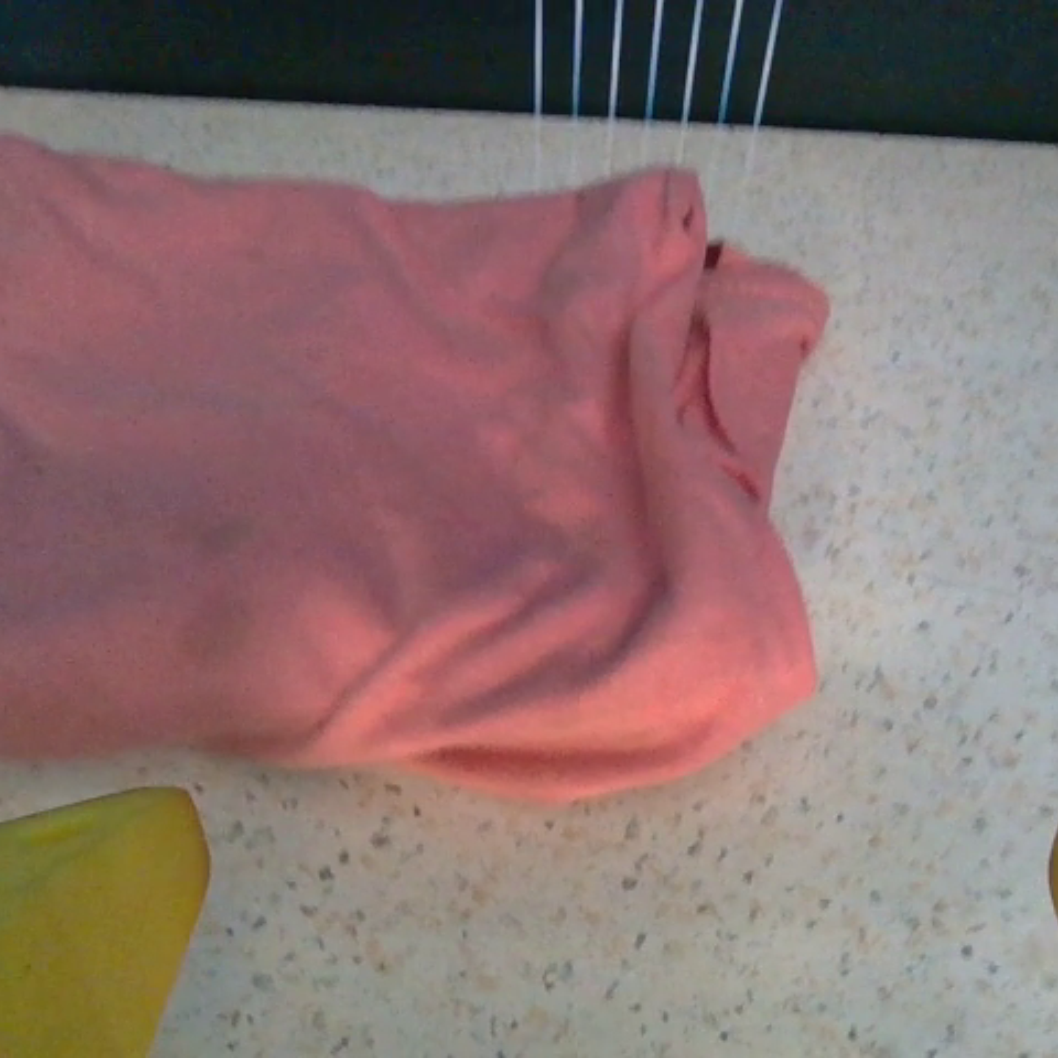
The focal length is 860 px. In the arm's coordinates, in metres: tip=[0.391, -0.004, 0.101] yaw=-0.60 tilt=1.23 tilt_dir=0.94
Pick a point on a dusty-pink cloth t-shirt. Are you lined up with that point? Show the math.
Dusty-pink cloth t-shirt: at (300, 472)
Spot straight below the gripper: (581, 1043)
Error right in the picture ≈ -0.071 m
Error up in the picture ≈ 0.106 m
Picture right, in the arm's axes = (cos(yaw), sin(yaw)) = (cos(-0.60), sin(-0.60)) = (0.825, -0.565)
Picture up, in the arm's axes = (-sin(yaw), cos(yaw)) = (0.565, 0.825)
Move = error right × picture right + error up × picture up = -0.071 × (0.825, -0.565) + 0.106 × (0.565, 0.825) = (0.001, 0.128) m
New position = tip + move = (0.391, -0.004) + (0.001, 0.128) = (0.392, 0.124) m
Distance to move = √(0.001² + 0.128²) = 0.128 m
Lined up (within 0.02 m)? 0.128 ≥ 0.02, so no
